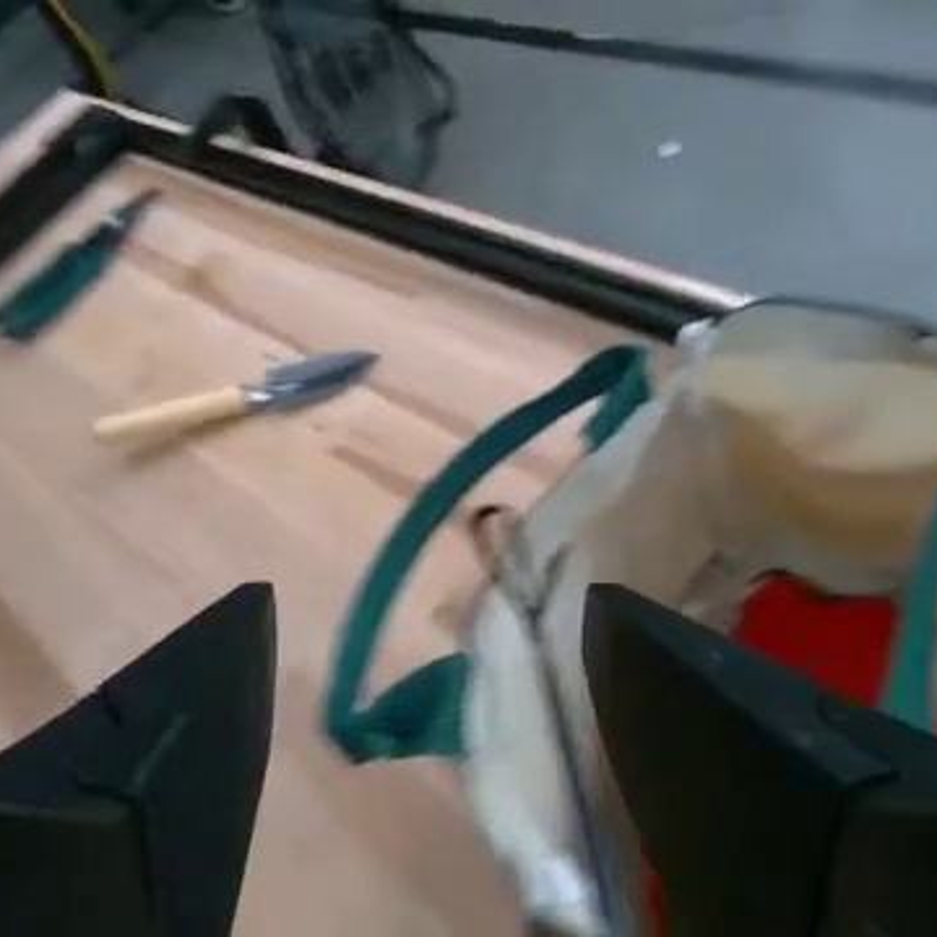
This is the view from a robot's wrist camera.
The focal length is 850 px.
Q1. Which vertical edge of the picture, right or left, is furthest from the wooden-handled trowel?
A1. Right.

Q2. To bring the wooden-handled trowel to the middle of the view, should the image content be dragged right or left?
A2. Right.

